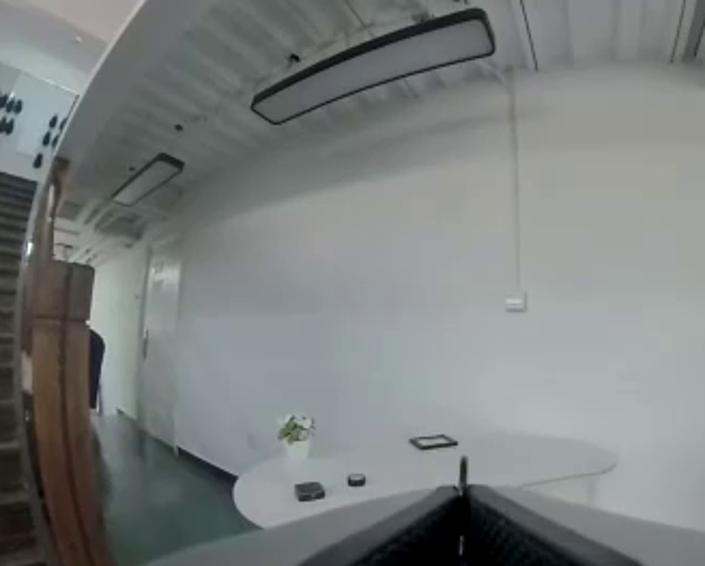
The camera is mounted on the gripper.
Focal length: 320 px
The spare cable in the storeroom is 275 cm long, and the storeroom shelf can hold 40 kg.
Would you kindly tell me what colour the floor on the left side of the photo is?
The floor is a dark green.
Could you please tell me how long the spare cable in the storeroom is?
275 cm
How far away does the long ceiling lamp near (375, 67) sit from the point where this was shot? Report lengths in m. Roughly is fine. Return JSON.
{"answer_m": 1.3}
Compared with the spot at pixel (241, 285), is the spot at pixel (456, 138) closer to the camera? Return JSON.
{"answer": true}
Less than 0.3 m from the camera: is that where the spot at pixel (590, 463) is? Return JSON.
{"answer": false}
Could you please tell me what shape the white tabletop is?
Oval, with rounded ends
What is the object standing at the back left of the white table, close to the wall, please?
A small potted plant
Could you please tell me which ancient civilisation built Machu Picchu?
Machu Picchu was built by the Inca civilisation.
